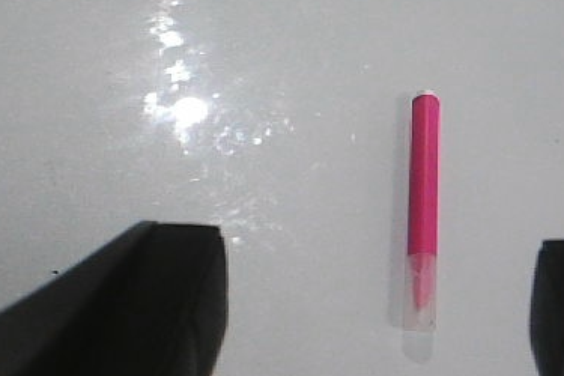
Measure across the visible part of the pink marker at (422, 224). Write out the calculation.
Actual size ~ 12.7 cm
Edge pixels: (419, 330), (426, 92)
Apparent size = sqrt((426 - 419)**2 + (330 - 92)**2) = 238 px
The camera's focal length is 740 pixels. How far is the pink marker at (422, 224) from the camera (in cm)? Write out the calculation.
Distance = focal length * actual size / apparent size = 740 * 12.7 / 238 = 39.5 cm
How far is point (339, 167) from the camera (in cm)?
39.3
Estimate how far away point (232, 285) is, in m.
0.350
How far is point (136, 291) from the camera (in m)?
0.096
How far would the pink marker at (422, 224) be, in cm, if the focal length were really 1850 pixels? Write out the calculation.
Distance = focal length * actual size / apparent size = 1850 * 12.7 / 238 = 98.7 cm
